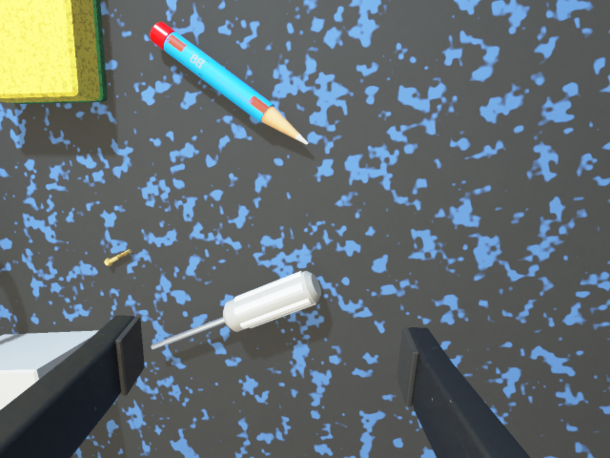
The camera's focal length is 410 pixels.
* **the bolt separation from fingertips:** 0.171 metres
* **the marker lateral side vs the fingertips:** left
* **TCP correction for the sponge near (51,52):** 0.132 metres to the left, 0.112 metres up
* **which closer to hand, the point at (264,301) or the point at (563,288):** the point at (264,301)
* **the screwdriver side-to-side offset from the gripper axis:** 0.014 metres to the left
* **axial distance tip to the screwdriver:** 0.087 metres
